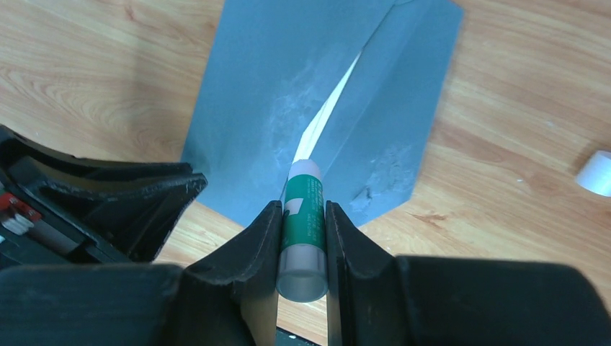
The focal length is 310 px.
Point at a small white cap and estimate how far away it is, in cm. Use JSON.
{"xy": [592, 178], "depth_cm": 18.2}
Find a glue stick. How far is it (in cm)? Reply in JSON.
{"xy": [302, 269], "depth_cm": 10.6}
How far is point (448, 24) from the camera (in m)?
0.171
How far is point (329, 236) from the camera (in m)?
0.107
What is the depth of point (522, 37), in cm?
16.8
